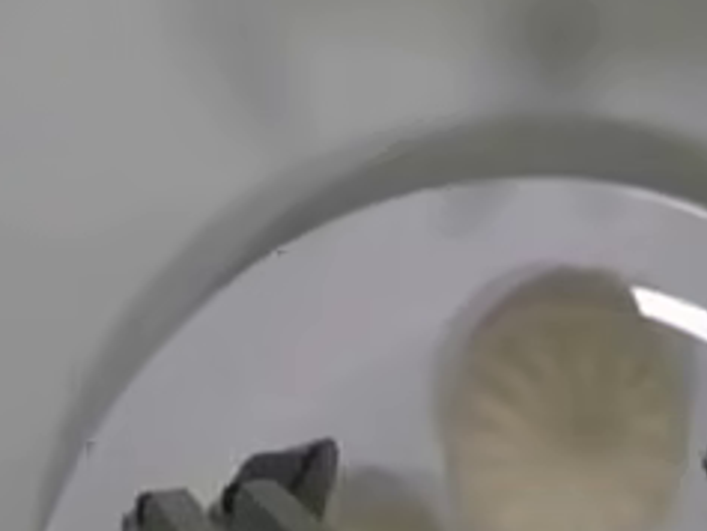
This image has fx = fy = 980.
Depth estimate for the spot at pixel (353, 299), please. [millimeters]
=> 307 mm
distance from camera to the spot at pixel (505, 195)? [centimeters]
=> 29.6 cm
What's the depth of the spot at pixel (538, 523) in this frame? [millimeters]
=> 316 mm
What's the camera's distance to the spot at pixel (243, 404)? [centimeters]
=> 31.3 cm
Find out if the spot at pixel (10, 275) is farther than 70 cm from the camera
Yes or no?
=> no
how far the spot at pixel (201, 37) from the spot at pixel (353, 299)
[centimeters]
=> 10.4 cm
